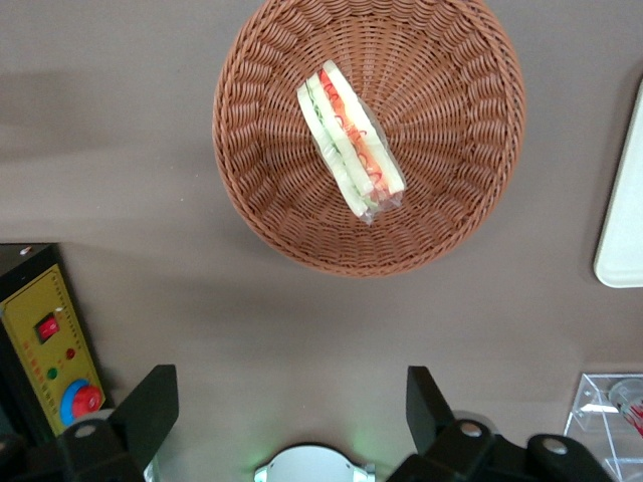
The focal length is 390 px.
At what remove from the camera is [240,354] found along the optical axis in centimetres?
55.4

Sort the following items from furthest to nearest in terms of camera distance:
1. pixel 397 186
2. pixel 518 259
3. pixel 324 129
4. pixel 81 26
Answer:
pixel 518 259, pixel 81 26, pixel 324 129, pixel 397 186

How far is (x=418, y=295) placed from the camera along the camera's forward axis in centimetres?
50.3

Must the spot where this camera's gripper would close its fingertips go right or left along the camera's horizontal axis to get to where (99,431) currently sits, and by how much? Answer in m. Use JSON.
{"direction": "left", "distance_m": 0.048}

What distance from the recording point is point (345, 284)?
50.0cm

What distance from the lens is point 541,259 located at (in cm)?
47.6

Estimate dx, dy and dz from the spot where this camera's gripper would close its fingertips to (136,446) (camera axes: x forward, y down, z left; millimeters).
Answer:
(-48, 7, 44)

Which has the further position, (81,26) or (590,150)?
(590,150)

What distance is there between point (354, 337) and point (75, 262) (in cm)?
37.7

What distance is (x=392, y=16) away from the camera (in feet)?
1.20

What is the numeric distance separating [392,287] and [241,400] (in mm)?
294

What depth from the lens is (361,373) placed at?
1.842 feet

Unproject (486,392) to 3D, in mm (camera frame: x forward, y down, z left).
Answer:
(569, 215, -239)

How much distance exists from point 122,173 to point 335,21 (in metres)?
0.29

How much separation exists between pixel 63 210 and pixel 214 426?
1.276ft

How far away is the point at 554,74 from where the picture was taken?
1.274ft

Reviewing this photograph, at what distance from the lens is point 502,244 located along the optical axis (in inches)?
18.45

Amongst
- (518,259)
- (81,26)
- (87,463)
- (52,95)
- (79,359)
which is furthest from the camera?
(79,359)

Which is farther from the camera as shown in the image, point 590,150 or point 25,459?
point 590,150

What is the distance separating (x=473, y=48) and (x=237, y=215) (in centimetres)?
30.0

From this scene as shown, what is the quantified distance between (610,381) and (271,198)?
0.53 metres

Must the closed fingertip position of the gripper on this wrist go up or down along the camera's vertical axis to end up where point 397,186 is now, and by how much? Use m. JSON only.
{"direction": "up", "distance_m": 0.101}

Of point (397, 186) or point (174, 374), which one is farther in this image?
point (397, 186)

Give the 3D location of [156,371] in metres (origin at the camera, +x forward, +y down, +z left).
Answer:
(0.139, 0.045, 0.060)

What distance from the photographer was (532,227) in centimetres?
45.8

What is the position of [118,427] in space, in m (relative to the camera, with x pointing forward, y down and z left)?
(0.112, 0.052, 0.059)

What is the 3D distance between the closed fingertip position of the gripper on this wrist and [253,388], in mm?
456
